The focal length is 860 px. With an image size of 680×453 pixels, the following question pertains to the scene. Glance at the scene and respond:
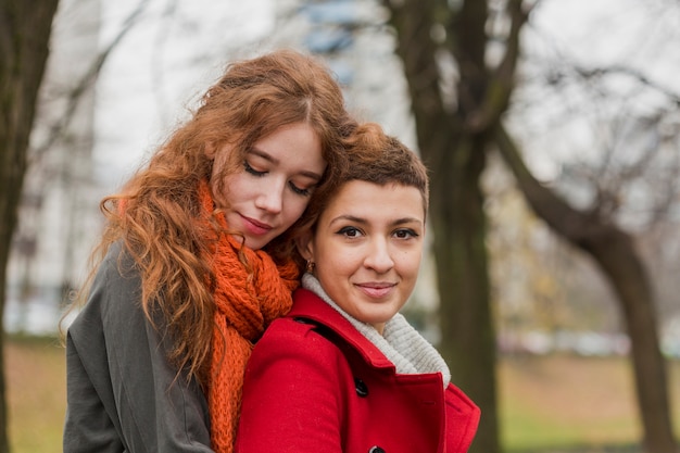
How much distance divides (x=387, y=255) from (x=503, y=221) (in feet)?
55.8

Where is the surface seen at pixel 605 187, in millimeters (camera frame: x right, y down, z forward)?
(2747, -404, 8938)

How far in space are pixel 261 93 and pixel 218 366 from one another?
33.1 inches

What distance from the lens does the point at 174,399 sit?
7.64 ft

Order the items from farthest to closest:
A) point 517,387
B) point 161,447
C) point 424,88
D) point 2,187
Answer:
point 517,387 > point 424,88 > point 2,187 > point 161,447

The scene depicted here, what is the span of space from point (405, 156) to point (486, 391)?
5825mm

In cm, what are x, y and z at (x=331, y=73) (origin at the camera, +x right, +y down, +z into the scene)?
(-3, -53, 301)

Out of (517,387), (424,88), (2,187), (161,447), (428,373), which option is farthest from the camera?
(517,387)

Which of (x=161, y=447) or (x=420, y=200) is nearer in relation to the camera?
(x=161, y=447)

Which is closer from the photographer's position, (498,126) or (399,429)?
(399,429)

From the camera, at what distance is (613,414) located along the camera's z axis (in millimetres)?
22438

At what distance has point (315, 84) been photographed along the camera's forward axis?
278 centimetres

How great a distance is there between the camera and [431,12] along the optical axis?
7.87 metres

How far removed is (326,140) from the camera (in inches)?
105

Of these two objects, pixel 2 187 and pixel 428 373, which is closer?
pixel 428 373

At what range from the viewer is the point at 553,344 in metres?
33.6

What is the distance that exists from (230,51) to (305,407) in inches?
241

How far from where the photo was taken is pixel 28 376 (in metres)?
18.1

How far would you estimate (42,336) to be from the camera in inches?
810

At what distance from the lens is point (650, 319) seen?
9492 millimetres

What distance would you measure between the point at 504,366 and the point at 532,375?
90 cm

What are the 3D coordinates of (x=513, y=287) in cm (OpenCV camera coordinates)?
(553, 194, 2759)

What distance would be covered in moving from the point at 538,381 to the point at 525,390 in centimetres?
144
